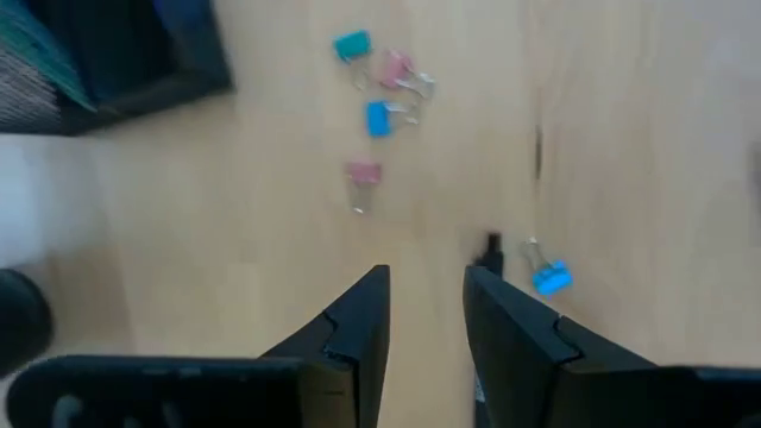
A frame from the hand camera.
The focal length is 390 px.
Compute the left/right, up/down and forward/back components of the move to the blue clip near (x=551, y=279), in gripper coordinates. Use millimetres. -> right: 70 millimeters, then down: 35 millimeters, then forward: 66 millimeters
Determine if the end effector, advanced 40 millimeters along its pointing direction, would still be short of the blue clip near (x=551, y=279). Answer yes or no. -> yes
